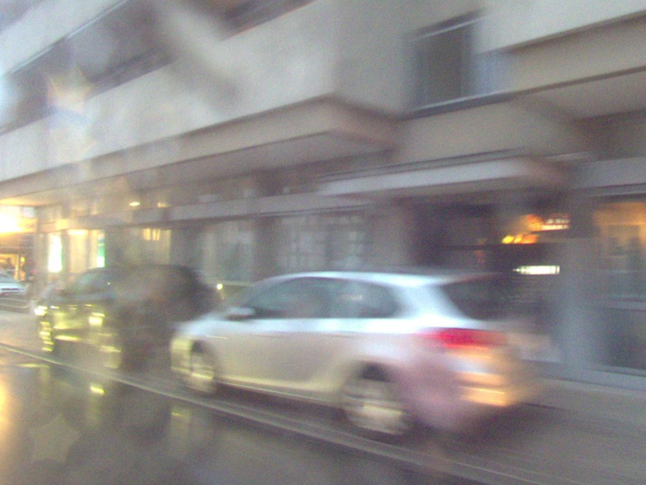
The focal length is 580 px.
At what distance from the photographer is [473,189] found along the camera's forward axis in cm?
784

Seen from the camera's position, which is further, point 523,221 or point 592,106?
point 523,221

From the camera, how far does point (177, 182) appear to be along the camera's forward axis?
43.4 ft

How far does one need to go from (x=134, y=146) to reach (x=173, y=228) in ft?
8.82

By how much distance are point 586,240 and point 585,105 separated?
1.56m

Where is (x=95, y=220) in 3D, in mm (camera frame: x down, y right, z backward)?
(-578, -6187, -16043)

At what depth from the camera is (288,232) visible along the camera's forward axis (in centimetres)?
1138

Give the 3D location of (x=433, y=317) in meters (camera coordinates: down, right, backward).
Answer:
(0.61, 0.92, -4.83)

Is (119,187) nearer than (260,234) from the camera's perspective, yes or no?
No

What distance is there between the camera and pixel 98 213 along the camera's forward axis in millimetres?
17263

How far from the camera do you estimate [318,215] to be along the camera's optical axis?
1029cm

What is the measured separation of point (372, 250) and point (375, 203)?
0.72 metres

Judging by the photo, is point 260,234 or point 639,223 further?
point 260,234

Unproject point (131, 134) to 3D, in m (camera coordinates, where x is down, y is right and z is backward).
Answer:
(-2.06, -3.74, -11.54)

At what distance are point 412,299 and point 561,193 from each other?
10.6 feet

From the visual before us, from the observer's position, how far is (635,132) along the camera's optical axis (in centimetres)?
686

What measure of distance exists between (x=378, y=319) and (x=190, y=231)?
9237mm

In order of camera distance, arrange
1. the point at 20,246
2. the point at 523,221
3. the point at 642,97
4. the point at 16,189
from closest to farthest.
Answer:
the point at 642,97 → the point at 523,221 → the point at 16,189 → the point at 20,246

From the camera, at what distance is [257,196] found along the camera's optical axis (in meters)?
11.2

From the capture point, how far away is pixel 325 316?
5561 mm

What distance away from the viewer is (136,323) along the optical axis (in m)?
8.30

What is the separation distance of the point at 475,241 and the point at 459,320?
4.37 m

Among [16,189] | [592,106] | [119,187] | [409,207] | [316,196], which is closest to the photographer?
[592,106]
